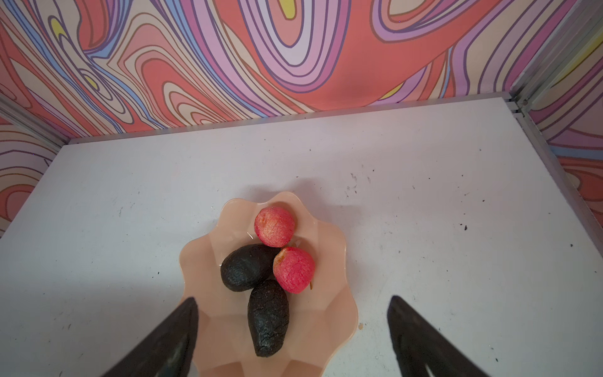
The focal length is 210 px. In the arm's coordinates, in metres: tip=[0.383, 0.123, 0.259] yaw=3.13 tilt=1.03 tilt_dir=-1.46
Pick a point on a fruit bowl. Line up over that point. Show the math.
Fruit bowl: at (323, 310)
Going straight down, the gripper lands at: (320, 318)
Gap right in the image ≈ 0.005 m
Gap up in the image ≈ 0.009 m
Image right, in the arm's axes = (cos(yaw), sin(yaw)) = (cos(3.13), sin(3.13)) = (-1.000, 0.012)
Image up, in the arm's axes = (-sin(yaw), cos(yaw)) = (-0.012, -1.000)
Move = gap right × image right + gap up × image up = 0.005 × (-1.000, 0.012) + 0.009 × (-0.012, -1.000) = (-0.005, -0.009) m
Target = tip + move = (0.383, 0.123) + (-0.005, -0.009) = (0.378, 0.114) m
Length of the move = √((-0.005)² + (-0.009)²) = 0.010 m
Lined up already (within 0.02 m)? 0.010 < 0.02, so yes
